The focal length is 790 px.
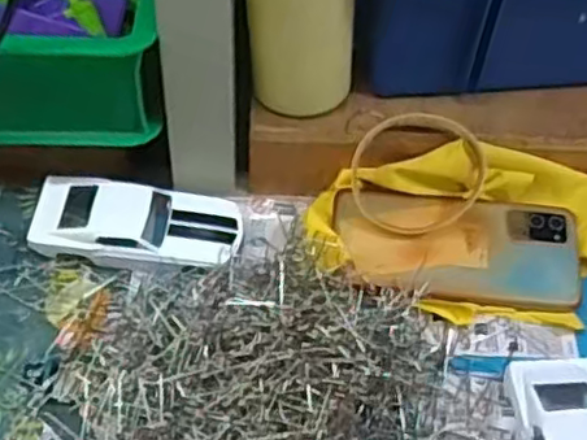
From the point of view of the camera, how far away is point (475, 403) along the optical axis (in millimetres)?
460

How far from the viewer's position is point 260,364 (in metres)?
0.425

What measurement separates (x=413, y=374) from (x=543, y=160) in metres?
0.190

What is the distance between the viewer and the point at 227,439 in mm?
417

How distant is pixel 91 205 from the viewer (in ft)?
1.672

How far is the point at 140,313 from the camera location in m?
0.479

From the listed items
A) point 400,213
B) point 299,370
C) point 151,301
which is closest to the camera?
point 299,370

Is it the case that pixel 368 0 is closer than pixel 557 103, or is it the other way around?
pixel 368 0

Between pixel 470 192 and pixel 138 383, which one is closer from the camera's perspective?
pixel 138 383

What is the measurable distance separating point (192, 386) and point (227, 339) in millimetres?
31

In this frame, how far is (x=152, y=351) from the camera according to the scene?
45.0 cm

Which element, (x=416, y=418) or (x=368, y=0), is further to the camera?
(x=368, y=0)

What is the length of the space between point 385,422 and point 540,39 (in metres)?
0.273

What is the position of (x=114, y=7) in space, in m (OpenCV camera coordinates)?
(-0.107, -0.128, 0.482)

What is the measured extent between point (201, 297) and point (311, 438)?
0.118 meters

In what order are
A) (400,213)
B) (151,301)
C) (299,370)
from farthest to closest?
1. (400,213)
2. (151,301)
3. (299,370)

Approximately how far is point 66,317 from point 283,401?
0.157m

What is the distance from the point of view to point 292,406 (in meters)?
0.417

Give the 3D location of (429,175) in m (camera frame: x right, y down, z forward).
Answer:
(0.091, -0.030, 0.525)

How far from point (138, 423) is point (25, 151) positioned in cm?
22.9

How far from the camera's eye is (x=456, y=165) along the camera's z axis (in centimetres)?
51.7

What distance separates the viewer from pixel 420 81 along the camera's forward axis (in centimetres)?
53.7

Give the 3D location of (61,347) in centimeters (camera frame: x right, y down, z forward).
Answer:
(-13.8, 7.6, 47.5)
